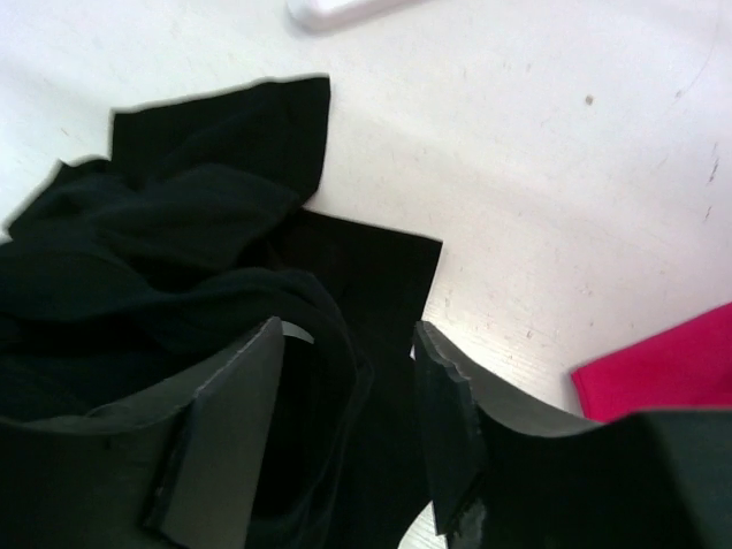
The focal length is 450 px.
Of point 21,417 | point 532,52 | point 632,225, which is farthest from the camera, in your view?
point 532,52

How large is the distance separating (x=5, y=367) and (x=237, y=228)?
118 mm

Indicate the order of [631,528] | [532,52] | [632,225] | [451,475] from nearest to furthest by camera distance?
[631,528] → [451,475] → [632,225] → [532,52]

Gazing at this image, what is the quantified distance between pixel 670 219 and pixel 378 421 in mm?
274

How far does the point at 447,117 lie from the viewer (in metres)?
0.363

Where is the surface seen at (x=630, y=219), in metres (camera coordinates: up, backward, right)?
(0.043, -0.348, 0.205)

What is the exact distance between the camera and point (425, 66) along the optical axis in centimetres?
37.1

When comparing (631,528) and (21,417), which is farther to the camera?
(21,417)

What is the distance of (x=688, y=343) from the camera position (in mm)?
320

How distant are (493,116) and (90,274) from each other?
31.1 cm

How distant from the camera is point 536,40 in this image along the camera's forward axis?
0.375 meters

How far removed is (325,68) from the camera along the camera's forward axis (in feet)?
1.218

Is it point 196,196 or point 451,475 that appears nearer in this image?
point 451,475

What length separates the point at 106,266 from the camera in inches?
6.64

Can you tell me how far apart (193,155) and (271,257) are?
0.359ft

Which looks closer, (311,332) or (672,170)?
(311,332)

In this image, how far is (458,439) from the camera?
0.264 ft

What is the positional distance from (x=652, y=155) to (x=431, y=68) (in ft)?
0.625

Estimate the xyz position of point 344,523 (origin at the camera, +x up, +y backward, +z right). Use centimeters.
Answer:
(-16.8, -30.0, -1.4)

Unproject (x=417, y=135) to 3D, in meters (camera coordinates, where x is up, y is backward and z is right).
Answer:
(0.111, -0.361, 0.041)

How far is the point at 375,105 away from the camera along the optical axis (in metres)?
0.365

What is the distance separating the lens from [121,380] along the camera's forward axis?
19.0 cm

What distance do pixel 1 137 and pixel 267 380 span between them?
0.385 metres
